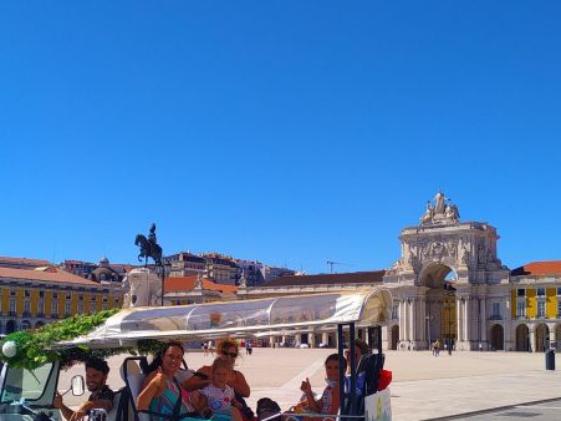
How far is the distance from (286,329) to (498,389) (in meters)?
22.2

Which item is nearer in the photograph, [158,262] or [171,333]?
[171,333]

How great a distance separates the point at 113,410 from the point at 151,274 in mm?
47846

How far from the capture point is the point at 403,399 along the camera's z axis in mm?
20850

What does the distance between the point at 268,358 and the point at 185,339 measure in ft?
165

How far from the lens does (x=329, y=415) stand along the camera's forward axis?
515cm

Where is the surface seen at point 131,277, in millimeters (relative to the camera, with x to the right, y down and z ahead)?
(-10245, 4641, 48672)

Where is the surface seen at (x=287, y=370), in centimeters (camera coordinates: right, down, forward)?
(36, 793, 3480)

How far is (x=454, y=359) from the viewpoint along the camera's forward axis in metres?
61.1

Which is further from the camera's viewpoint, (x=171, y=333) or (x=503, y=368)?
(x=503, y=368)

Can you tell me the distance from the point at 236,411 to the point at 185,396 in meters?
0.46

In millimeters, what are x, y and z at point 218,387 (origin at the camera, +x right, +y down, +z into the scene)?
(-546, 1560, 6156)

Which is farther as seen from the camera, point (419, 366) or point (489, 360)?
point (489, 360)

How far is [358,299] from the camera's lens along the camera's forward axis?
5.32 metres

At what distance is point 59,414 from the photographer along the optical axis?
712 cm

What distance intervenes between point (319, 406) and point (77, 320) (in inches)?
93.5

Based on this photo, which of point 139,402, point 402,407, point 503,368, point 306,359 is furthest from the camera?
point 306,359

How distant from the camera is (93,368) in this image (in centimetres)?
681

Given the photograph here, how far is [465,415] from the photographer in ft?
55.5

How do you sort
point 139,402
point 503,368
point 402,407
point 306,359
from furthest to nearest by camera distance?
point 306,359, point 503,368, point 402,407, point 139,402

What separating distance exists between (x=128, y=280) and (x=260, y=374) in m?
23.0

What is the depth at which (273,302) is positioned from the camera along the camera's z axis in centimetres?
574

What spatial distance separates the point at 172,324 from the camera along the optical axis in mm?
5931
